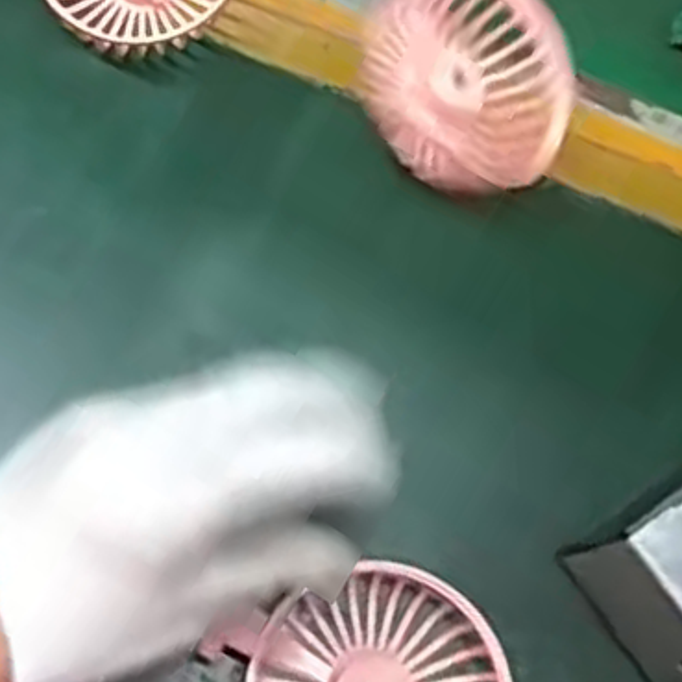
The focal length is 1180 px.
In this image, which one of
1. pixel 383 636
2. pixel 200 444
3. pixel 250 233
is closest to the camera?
pixel 200 444

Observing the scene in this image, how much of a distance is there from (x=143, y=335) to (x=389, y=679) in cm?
16.0

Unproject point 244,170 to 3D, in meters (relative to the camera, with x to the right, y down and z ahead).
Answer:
(-0.041, -0.072, 0.496)

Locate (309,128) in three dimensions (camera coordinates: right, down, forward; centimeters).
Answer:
(-1.3, -9.1, 50.0)

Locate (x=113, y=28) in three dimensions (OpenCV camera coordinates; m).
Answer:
(-0.099, -0.137, 0.502)

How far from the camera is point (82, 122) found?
1.647 feet

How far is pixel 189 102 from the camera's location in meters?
0.505

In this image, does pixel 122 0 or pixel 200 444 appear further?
pixel 122 0

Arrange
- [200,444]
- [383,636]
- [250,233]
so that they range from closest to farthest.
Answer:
1. [200,444]
2. [383,636]
3. [250,233]

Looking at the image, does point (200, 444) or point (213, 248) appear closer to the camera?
point (200, 444)

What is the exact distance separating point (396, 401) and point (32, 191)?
176mm

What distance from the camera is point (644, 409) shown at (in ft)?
1.566

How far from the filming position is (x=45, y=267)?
1.580 ft

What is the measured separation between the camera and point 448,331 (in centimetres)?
48.5

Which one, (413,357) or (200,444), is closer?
(200,444)

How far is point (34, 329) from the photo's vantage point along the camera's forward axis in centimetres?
47.2

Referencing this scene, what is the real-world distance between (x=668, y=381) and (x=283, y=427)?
0.650ft

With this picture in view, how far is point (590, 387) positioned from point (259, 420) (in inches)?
7.32

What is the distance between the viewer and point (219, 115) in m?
0.504

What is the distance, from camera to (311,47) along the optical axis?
20.29 inches

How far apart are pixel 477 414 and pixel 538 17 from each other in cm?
16.7

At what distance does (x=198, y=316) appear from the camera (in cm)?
47.8
